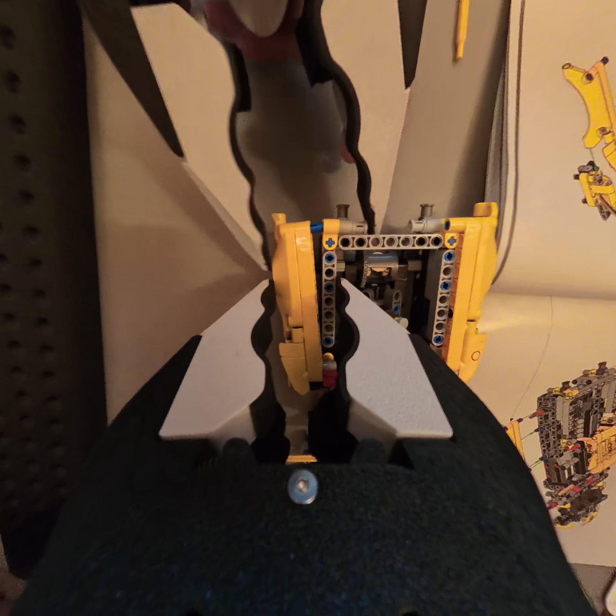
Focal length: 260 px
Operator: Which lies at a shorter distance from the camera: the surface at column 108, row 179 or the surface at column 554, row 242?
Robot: The surface at column 554, row 242
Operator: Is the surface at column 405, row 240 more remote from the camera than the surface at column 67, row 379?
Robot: No
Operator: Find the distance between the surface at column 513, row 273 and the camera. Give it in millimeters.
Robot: 158 mm
